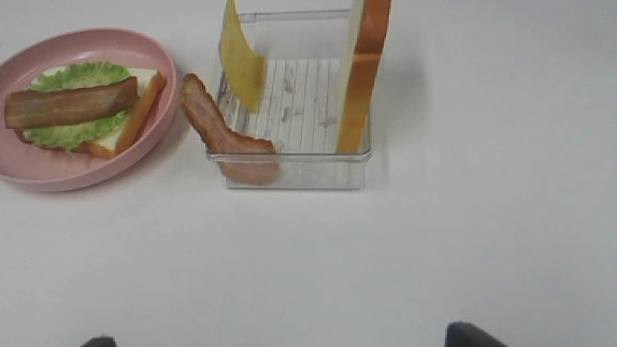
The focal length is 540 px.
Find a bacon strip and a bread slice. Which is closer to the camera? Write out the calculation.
Bacon strip: at (30, 107), depth ≈ 50.2 cm
Bread slice: at (370, 13), depth ≈ 36.6 cm
Depths: 36.6 < 50.2
Answer: bread slice
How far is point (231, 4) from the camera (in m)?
0.491
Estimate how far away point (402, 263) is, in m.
0.408
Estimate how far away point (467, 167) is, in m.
0.452
